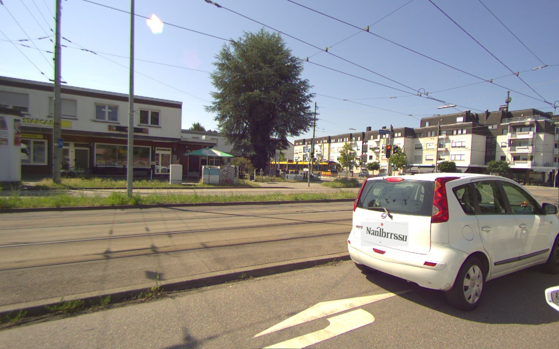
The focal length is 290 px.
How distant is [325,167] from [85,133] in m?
46.4

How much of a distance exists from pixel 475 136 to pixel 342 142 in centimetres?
2980

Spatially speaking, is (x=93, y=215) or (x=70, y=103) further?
(x=70, y=103)

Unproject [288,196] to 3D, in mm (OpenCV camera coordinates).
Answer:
(329, 869, 12941)

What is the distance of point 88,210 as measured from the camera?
853 cm

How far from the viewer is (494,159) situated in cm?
5828

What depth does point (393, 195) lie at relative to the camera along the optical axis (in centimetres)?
413

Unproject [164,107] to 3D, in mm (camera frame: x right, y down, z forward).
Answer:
(-10592, -5995, 25937)

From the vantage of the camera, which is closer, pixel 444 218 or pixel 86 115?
pixel 444 218

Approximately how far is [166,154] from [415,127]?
62.2 meters

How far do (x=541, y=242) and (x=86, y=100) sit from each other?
27889 mm

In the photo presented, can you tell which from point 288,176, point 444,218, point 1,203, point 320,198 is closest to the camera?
point 444,218

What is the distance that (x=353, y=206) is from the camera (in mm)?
4204

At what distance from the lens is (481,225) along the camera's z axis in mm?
3442

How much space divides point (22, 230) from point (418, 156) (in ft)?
252

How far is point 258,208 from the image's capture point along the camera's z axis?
1028cm

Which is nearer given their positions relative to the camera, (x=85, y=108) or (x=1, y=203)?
(x=1, y=203)

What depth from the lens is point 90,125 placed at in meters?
23.2

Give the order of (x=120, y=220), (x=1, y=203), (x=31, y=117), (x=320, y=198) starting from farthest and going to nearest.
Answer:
(x=31, y=117) → (x=320, y=198) → (x=1, y=203) → (x=120, y=220)

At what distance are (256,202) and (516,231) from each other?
8867 millimetres

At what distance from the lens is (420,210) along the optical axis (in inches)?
132

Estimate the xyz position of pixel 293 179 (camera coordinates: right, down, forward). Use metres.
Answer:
(1.29, 0.29, 30.96)

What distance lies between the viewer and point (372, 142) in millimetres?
79584
